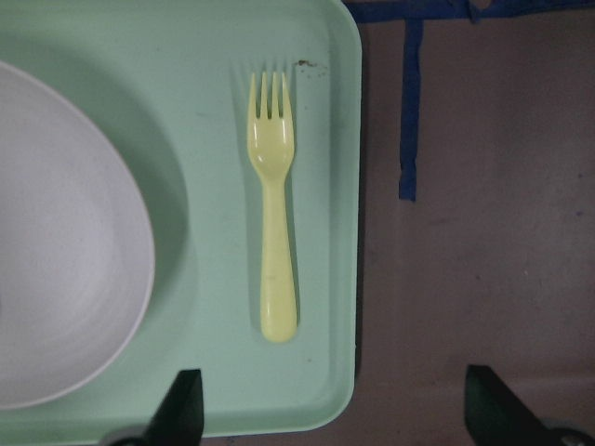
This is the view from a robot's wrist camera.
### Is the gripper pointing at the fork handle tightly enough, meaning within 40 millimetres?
yes

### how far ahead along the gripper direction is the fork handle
approx. 99 millimetres

